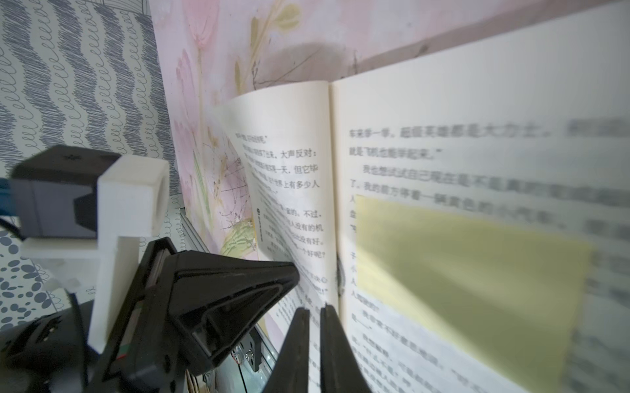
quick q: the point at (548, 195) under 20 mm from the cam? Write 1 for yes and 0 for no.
0
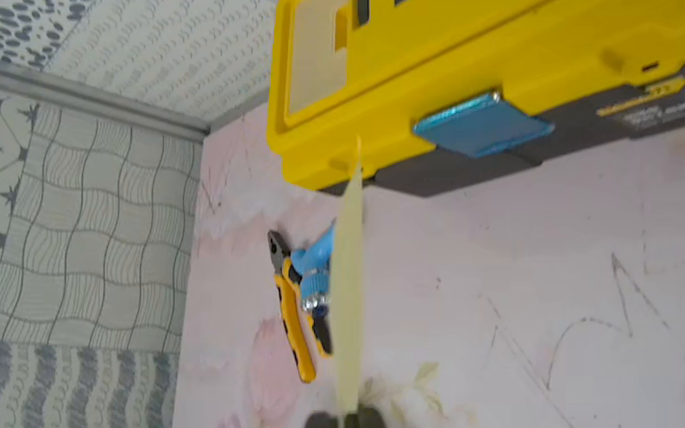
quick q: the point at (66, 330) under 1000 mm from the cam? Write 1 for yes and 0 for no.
1
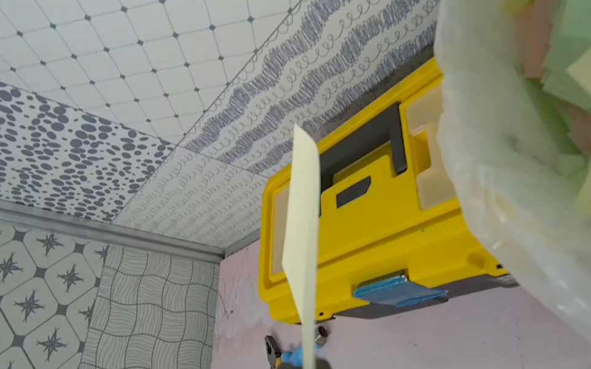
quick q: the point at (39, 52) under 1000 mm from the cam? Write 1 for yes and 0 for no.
1
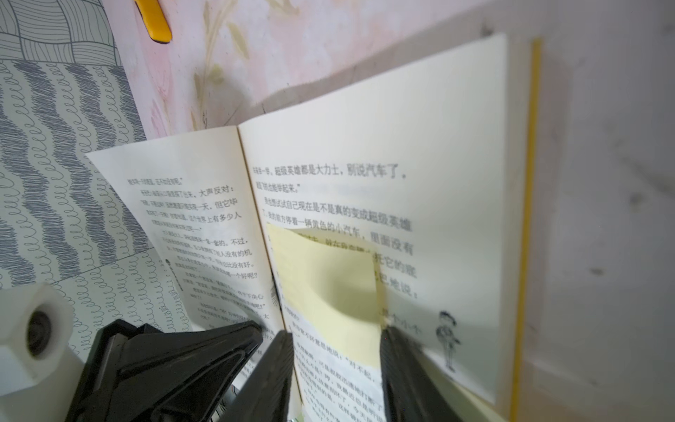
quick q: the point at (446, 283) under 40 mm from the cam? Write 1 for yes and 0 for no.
0
